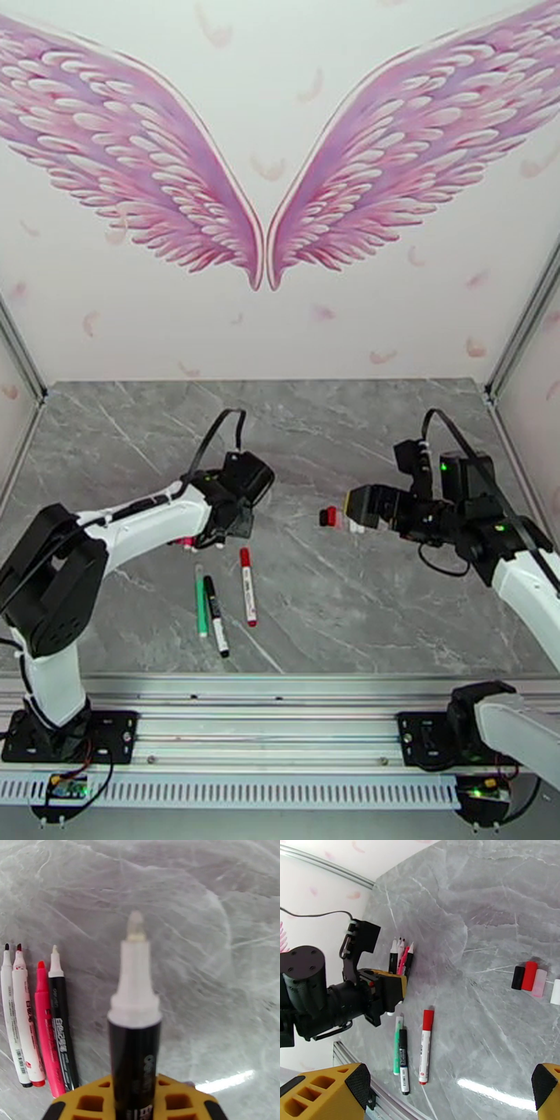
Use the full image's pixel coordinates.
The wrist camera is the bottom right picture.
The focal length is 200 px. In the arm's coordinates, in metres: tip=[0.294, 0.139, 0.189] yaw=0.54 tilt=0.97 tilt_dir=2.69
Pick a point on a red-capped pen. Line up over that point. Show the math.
Red-capped pen: at (425, 1045)
Going straight down, the gripper lands at: (538, 1048)
Gap right in the picture ~ -0.197 m
Gap up in the picture ~ 0.007 m
Picture right, in the arm's axes = (cos(yaw), sin(yaw)) = (cos(0.54), sin(0.54)) = (0.858, 0.514)
Picture up, in the arm's axes = (-sin(yaw), cos(yaw)) = (-0.514, 0.858)
Move = gap right * picture right + gap up * picture up = -0.197 * (0.858, 0.514) + 0.007 * (-0.514, 0.858) = (-0.173, -0.095) m
Goal = tip + move = (0.294, 0.139) + (-0.173, -0.095) = (0.121, 0.044) m
Distance to move = sqrt((-0.173)**2 + (-0.095)**2) = 0.197 m
Lined up to begin with (within 0.02 m)? 0.197 >= 0.02, so no
